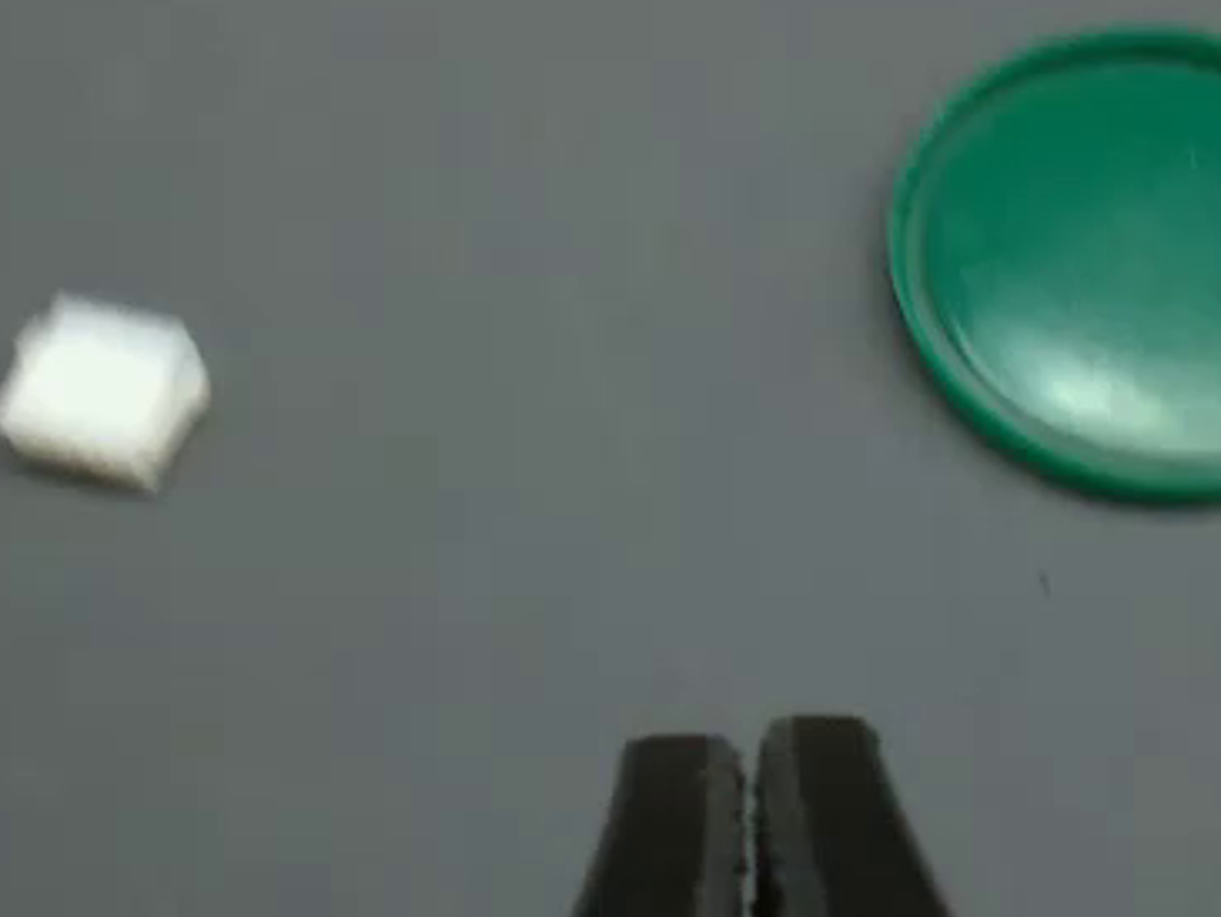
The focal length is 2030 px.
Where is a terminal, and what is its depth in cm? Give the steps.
Position in the image: (102, 389)
Endpoints: (8, 367), (203, 416)
Size in the image = √((203 − 8)² + (416 − 367)²) = 201 px
True size ≈ 3.1 cm
Distance = focal length × true size ÷ size in the image = 2030 × 3.1 ÷ 201 = 31.3 cm
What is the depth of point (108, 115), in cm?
36.1
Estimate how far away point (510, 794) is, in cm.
29.2
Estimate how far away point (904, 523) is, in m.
0.309
